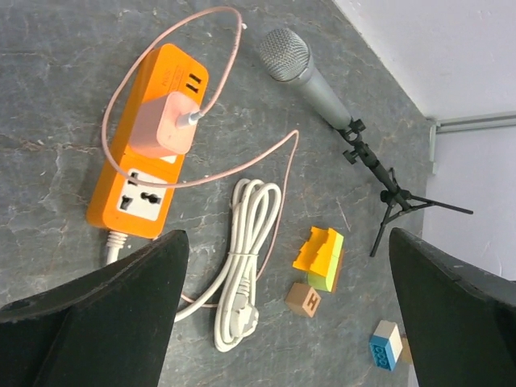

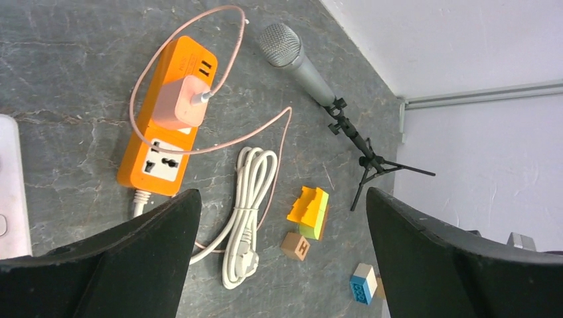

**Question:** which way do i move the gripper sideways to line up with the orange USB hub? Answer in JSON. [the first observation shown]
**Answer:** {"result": "left"}

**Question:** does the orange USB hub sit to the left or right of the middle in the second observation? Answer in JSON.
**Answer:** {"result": "left"}

